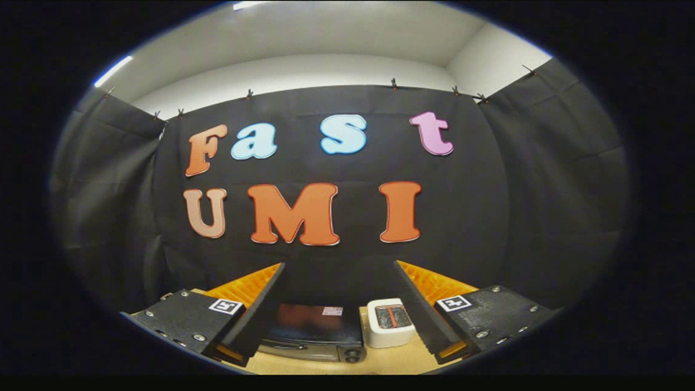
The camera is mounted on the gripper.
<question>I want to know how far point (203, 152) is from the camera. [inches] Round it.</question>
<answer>28</answer>
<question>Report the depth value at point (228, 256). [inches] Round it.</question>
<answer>29</answer>
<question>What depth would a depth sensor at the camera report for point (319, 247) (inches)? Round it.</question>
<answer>29</answer>
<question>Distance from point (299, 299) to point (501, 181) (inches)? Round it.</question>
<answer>43</answer>
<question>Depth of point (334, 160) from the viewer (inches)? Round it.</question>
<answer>29</answer>
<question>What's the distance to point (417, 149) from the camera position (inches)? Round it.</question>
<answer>29</answer>
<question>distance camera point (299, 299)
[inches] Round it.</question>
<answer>29</answer>
